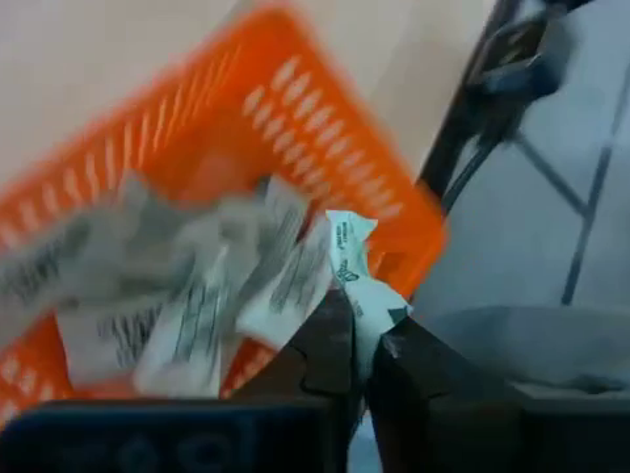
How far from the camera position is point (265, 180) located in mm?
188

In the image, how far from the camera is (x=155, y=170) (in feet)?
0.562

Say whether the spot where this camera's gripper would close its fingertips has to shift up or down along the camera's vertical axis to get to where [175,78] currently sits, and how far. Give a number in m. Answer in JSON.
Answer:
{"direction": "up", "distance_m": 0.067}

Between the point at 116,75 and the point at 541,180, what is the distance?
181.1cm

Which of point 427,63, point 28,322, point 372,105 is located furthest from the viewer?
point 427,63

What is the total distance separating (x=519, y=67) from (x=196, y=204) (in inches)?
7.44

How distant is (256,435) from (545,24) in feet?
0.895

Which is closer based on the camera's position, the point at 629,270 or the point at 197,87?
the point at 197,87

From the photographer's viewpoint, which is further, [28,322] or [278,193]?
[278,193]

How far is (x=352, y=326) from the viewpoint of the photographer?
3.42 inches

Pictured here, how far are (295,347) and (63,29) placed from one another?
0.158m

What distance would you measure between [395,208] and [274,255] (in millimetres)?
55

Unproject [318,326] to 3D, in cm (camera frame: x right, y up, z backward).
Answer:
(0.1, -1.8, -8.4)

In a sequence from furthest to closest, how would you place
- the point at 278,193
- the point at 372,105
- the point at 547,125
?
the point at 547,125
the point at 372,105
the point at 278,193

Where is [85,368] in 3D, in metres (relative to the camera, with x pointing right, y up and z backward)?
(-0.081, -0.046, -0.149)

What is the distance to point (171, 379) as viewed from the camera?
14.7 cm

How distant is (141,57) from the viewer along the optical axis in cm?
17.4

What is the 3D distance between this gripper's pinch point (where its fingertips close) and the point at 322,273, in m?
0.072

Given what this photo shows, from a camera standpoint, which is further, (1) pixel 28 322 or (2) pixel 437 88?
(2) pixel 437 88

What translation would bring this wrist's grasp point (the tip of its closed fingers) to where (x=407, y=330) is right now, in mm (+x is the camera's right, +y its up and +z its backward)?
(7, 2, 26)

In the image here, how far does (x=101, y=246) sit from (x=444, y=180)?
0.190 metres

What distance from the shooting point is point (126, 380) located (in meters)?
0.156

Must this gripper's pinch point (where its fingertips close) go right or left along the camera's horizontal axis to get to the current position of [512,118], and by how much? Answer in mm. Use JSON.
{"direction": "right", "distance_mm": 100}

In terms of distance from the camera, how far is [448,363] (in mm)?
69

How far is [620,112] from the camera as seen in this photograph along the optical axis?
2032 millimetres

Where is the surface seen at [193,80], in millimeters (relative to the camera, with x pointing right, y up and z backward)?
(-39, 50, -138)

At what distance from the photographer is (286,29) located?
0.144m
